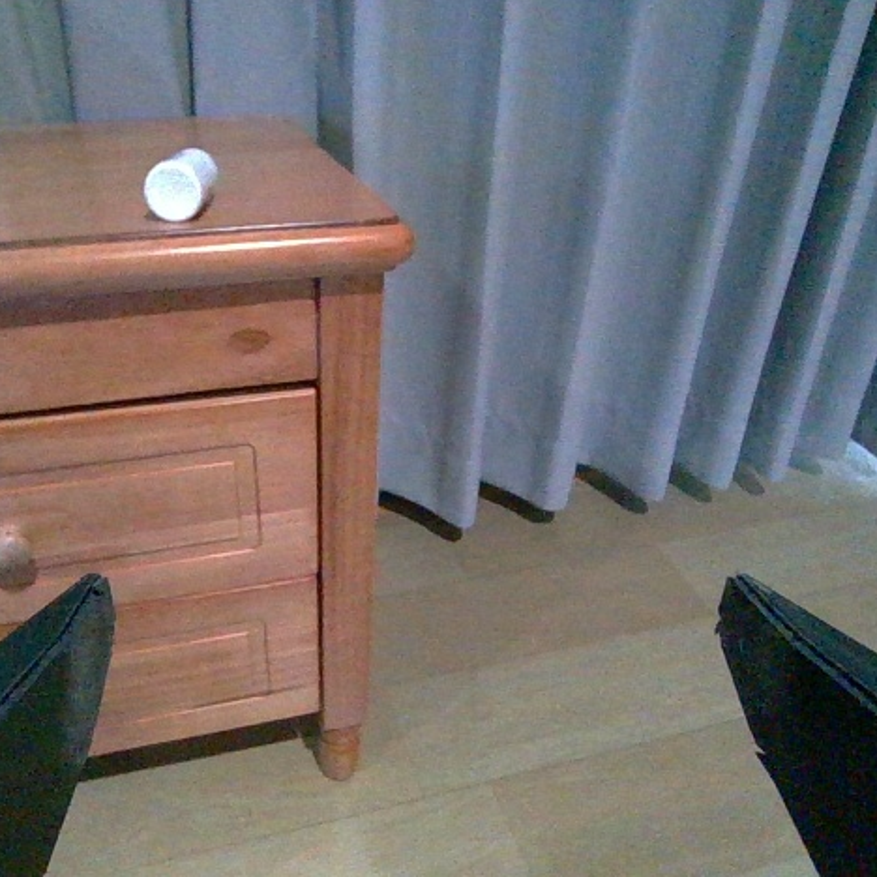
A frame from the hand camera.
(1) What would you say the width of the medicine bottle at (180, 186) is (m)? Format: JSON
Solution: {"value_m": 0.032}
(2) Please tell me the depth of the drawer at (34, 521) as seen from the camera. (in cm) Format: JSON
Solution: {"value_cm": 44.8}
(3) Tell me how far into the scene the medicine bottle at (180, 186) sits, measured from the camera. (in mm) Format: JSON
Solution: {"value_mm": 390}
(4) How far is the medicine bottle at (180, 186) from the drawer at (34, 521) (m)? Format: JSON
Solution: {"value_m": 0.217}
